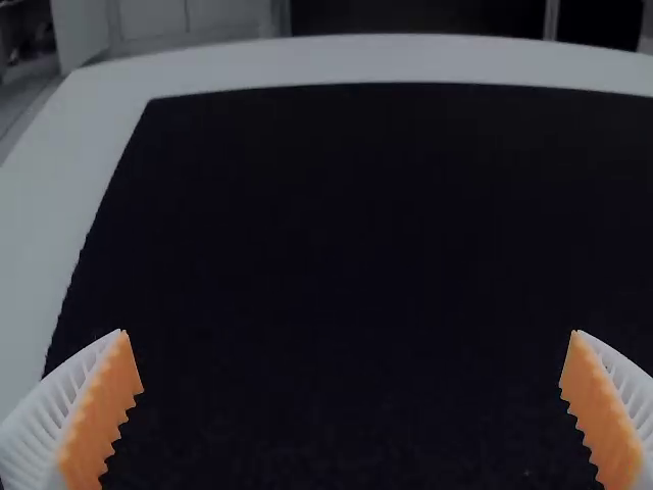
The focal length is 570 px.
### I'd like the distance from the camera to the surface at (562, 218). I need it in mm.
~487 millimeters

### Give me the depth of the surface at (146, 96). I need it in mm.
~725 millimeters

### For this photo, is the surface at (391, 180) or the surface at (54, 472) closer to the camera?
the surface at (54, 472)

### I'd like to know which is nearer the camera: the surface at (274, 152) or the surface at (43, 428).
the surface at (43, 428)

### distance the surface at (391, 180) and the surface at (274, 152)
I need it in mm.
~128 millimeters

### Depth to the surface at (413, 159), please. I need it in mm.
~558 millimeters

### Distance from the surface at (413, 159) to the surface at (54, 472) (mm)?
~515 millimeters

